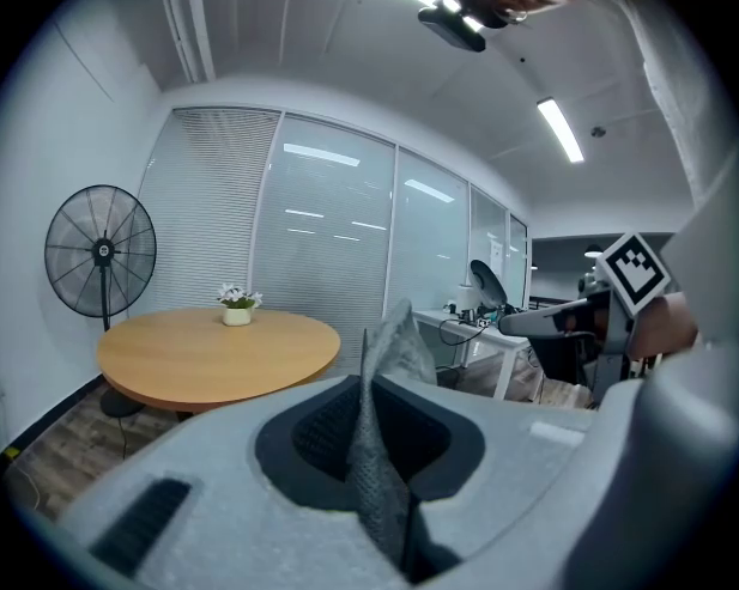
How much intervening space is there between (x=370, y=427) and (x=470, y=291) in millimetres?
1667

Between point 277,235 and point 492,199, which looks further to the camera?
point 492,199

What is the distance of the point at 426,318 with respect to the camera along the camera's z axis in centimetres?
154.5

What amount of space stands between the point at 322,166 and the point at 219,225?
907mm

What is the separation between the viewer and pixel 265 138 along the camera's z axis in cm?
100.7

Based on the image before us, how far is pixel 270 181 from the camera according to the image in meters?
1.089

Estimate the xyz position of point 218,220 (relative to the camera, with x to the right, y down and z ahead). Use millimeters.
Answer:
(-1062, -515, 981)

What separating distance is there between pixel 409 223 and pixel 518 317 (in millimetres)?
1622

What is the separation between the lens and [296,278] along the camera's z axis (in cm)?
127.1

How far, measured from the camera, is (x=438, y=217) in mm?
1760

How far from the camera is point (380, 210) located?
1.482 meters

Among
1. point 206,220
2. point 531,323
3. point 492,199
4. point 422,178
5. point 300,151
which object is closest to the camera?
point 531,323

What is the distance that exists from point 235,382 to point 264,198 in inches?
49.95

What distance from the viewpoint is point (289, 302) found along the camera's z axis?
1.270m

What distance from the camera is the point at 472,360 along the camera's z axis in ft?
7.389

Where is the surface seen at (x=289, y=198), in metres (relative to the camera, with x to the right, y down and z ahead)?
(-0.596, -0.722, 1.169)

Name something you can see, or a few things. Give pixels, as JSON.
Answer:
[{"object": "bag", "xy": [400, 352]}]

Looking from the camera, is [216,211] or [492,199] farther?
[492,199]
